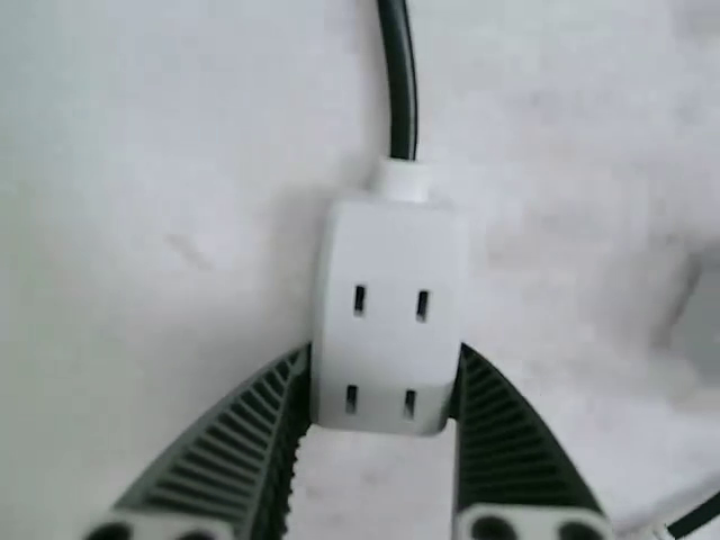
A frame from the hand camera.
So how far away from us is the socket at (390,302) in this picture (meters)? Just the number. 0.101
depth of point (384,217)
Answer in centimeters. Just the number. 9.6
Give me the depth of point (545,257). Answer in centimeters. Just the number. 10.1
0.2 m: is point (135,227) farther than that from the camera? no
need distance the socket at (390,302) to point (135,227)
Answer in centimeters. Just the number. 5.2
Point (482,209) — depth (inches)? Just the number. 3.8
